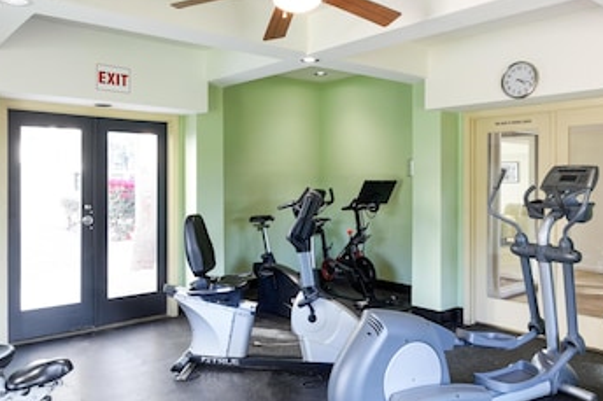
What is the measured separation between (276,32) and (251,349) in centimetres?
258

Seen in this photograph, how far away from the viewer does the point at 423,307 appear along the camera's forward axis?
17.7 ft

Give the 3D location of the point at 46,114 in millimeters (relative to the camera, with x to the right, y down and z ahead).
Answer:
(-2247, -756, 4693)

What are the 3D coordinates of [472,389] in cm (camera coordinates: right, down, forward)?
(96, 106, 305)

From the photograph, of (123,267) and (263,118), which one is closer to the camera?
(123,267)

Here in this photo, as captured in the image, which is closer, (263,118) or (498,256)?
(498,256)

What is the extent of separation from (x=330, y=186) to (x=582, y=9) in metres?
3.83

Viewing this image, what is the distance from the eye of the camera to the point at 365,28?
3742 mm

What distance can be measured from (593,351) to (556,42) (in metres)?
2.55

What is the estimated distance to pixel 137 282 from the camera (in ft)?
17.4

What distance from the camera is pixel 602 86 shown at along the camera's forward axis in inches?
159

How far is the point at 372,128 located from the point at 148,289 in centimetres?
331

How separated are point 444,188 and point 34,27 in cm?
385

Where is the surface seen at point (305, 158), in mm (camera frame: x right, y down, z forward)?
(51, -559, 7159)

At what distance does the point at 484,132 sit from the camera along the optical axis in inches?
208

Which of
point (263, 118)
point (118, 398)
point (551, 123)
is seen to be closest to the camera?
point (118, 398)

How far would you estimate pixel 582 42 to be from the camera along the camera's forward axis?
4123 millimetres

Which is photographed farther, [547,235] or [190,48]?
[190,48]

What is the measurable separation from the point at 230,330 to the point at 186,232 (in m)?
0.81

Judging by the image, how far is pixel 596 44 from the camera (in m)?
4.04

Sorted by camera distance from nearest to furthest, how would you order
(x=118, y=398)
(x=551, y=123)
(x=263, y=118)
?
(x=118, y=398) < (x=551, y=123) < (x=263, y=118)

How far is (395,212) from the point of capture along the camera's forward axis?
21.8ft

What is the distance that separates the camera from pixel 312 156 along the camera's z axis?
724 centimetres
